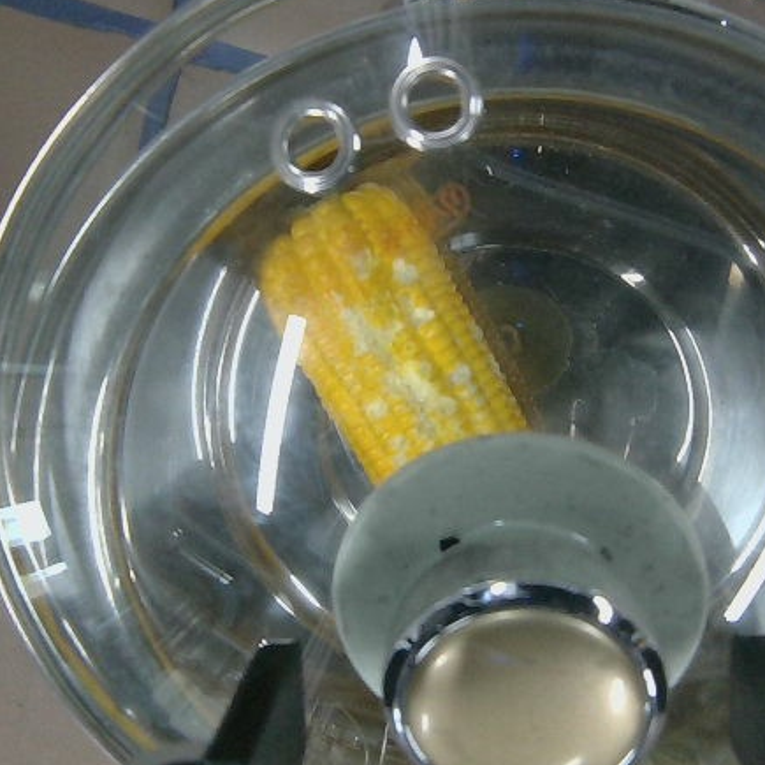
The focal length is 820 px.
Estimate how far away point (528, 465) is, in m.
0.150
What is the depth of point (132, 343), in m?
0.192
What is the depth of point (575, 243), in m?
0.266
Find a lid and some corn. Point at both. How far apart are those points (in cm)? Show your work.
Lid: at (656, 208), depth ≈ 24.6 cm
Corn: at (400, 363), depth ≈ 21.5 cm
Difference across the image ≈ 8.9 cm
Depth difference = 24.6 - 21.5 = 3.1 cm
Distance = √(difference across the image² + depth difference²) = √(8.9² + 3.1²) = 9.4 cm
